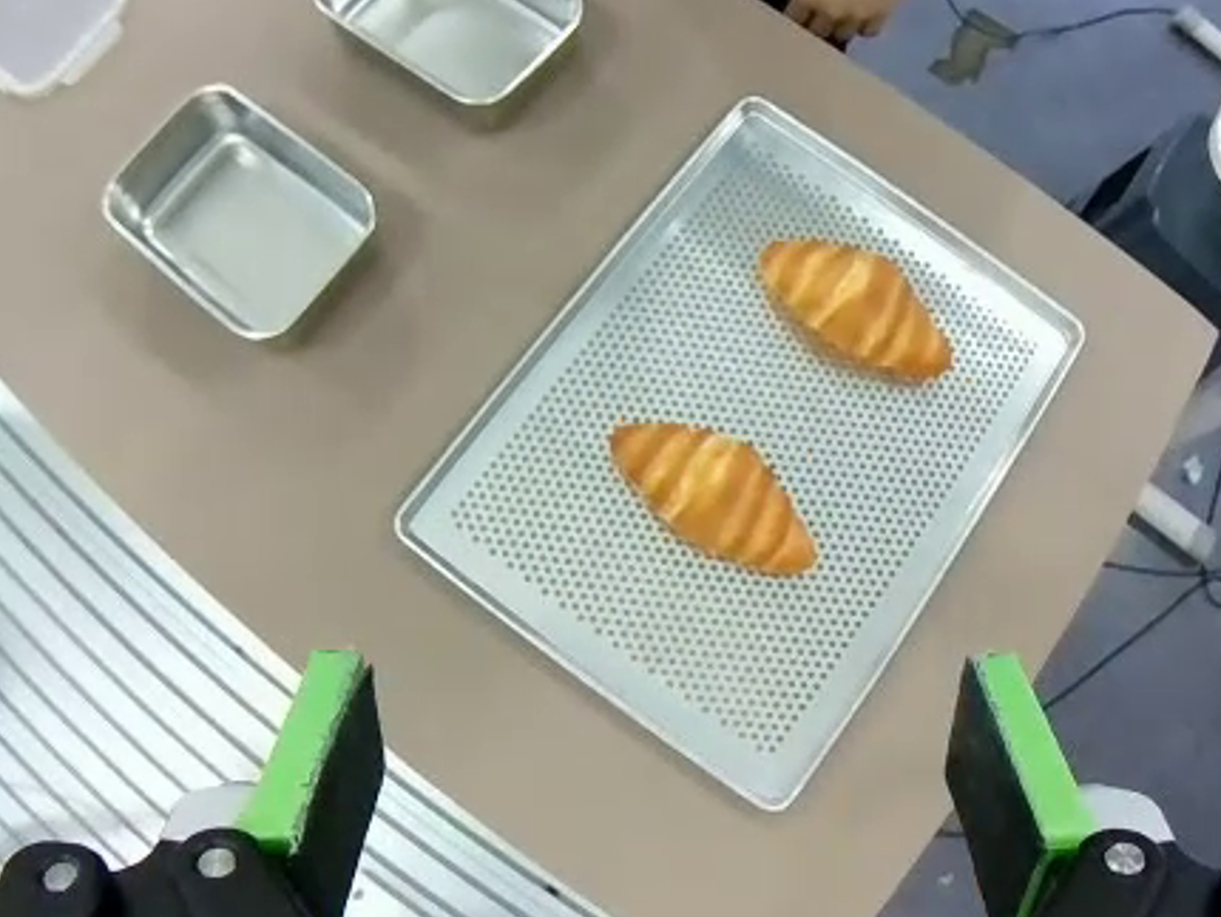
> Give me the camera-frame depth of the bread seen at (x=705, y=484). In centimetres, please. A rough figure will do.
62cm
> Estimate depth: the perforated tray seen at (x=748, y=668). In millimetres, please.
634mm
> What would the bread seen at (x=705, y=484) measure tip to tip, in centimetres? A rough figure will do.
13cm
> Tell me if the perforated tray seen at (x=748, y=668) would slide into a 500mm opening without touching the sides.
yep
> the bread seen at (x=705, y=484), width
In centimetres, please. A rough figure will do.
7cm
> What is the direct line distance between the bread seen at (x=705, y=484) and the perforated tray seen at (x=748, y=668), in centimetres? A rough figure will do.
12cm
